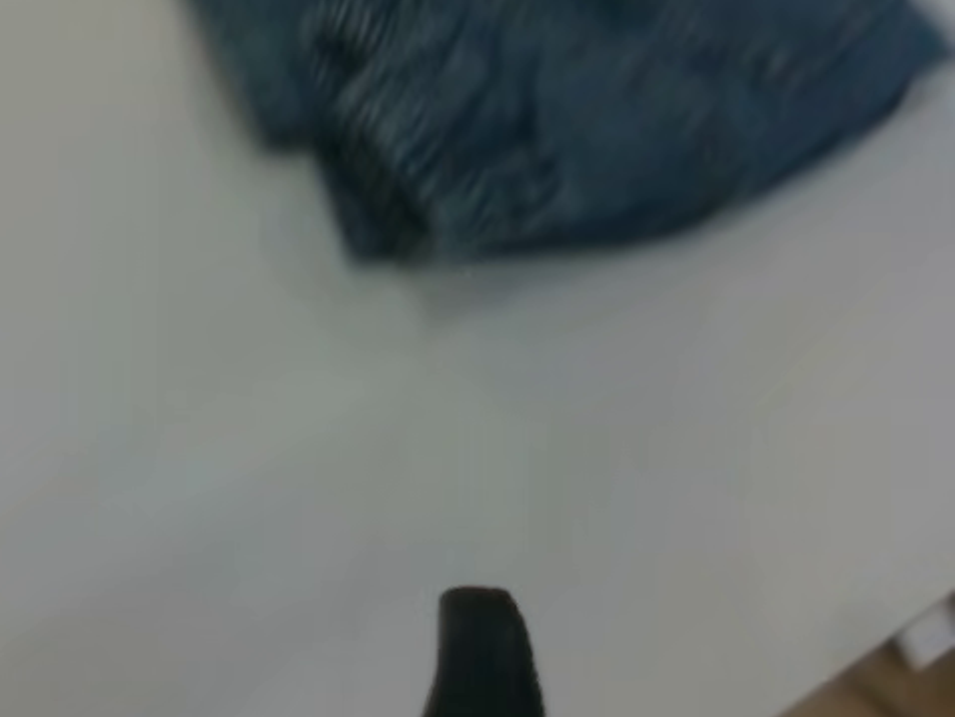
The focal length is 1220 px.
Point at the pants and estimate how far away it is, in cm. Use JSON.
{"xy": [555, 51], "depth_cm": 48.8}
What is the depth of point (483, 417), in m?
0.470
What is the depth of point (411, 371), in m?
0.478
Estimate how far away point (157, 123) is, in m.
0.535
